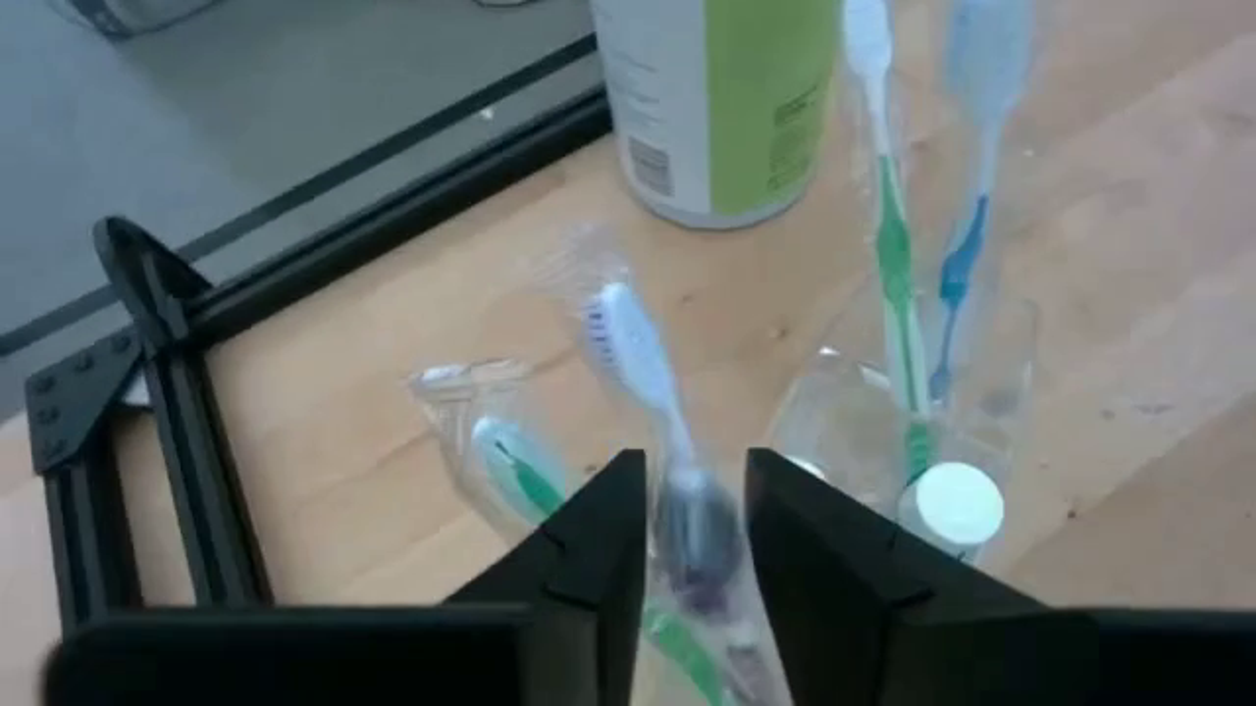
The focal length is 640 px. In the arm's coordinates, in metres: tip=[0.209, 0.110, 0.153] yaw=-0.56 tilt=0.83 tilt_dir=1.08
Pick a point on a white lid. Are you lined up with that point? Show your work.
White lid: pixel (956, 491)
Spot straight below the gripper: (691, 594)
Offset right in the image: about 0.060 m
Offset up in the image: about 0.006 m
Image right, in the arm's axes = (cos(yaw), sin(yaw)) = (cos(-0.56), sin(-0.56)) = (0.847, -0.531)
Image up, in the arm's axes = (-sin(yaw), cos(yaw)) = (0.531, 0.847)
Move = offset right * image right + offset up * image up = 0.060 * (0.847, -0.531) + 0.006 * (0.531, 0.847) = (0.054, -0.027) m
Goal = tip + move = (0.209, 0.110) + (0.054, -0.027) = (0.263, 0.083) m
Distance to move = sqrt(0.054^2 + (-0.027)^2) = 0.060 m
Lined up (within 0.02 m)? 0.060 >= 0.02, so no
